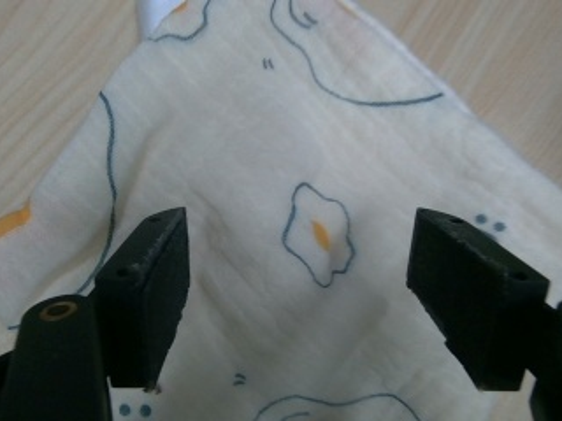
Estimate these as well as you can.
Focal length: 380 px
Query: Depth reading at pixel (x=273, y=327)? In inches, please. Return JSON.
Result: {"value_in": 5}
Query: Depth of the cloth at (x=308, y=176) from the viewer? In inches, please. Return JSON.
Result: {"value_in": 5}
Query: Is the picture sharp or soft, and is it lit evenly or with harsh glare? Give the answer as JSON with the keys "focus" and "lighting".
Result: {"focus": "soft", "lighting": "even"}
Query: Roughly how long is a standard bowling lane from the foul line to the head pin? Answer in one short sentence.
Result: It is about 18.3 metres, or 60 feet, from the foul line to the head pin.
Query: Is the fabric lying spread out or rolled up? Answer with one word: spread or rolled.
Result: Spread
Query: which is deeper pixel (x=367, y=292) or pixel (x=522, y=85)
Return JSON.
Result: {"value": "pixel (x=522, y=85)"}
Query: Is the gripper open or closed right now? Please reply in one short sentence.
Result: The gripper is open, with a wide gap between its two black jaws.
